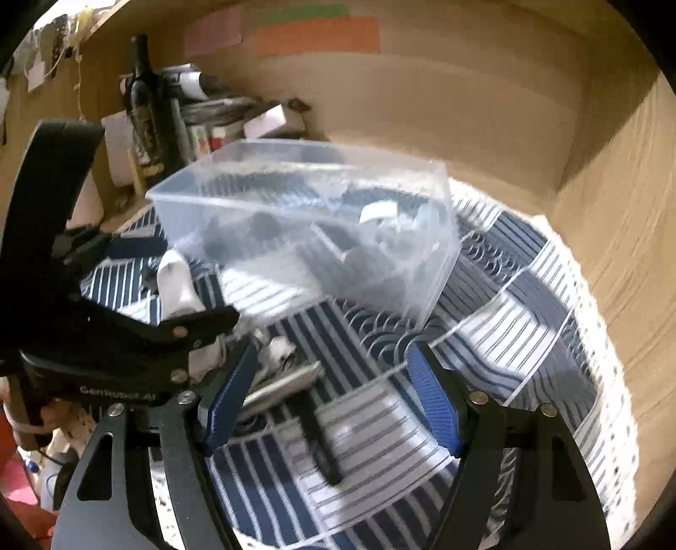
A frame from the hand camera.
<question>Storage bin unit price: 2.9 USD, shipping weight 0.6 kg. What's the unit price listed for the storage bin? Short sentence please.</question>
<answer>The storage bin's unit price is 2.9 USD.</answer>
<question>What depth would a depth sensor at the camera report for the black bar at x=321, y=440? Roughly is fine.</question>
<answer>13 cm</answer>
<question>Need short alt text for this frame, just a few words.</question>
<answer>Gripper over patterned cloth near clear plastic bin</answer>
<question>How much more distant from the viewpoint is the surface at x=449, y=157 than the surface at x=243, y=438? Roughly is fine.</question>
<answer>21 cm</answer>
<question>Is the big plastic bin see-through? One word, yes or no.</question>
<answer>Yes</answer>
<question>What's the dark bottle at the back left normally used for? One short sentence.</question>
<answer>It's normally used for holding and pouring a drink such as wine.</answer>
